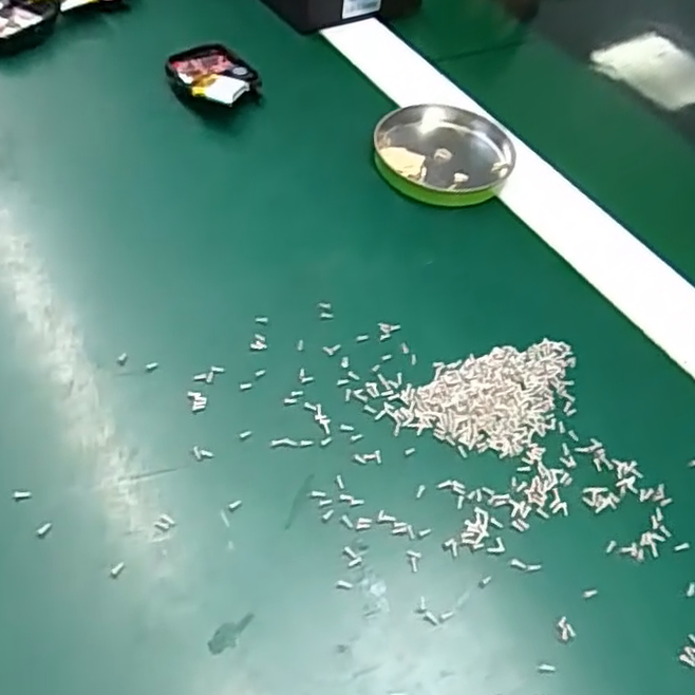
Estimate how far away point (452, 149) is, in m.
0.346
